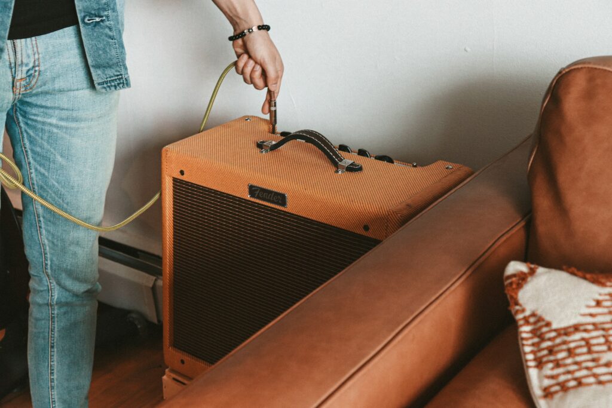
<question>If I'm looking through this camera, how far away is the amplifier at pixel 269,229? [m] Return JSON.</question>
<answer>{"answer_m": 1.70}</answer>
<question>I'd like the distance from the camera to the beaded bracelet. [m] Return JSON.</question>
<answer>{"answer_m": 1.75}</answer>
<question>Which of the fender logo badge and the baseboard heater is the camera farther from? Return JSON.</question>
<answer>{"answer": "baseboard heater"}</answer>
